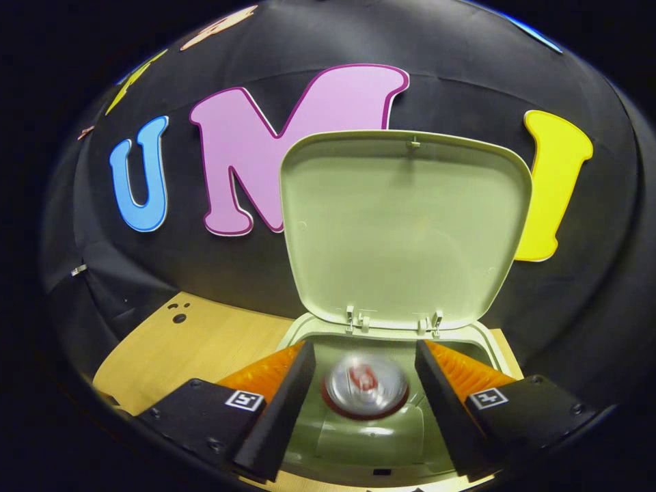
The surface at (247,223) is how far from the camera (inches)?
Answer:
Around 14.1 inches.
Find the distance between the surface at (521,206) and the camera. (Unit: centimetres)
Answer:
Around 11.2 centimetres.
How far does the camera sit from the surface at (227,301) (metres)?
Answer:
It's about 0.587 metres away.
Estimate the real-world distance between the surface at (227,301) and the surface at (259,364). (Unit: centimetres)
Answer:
My estimate is 55.5 centimetres.
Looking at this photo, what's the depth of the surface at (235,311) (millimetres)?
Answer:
Depth: 633 millimetres.
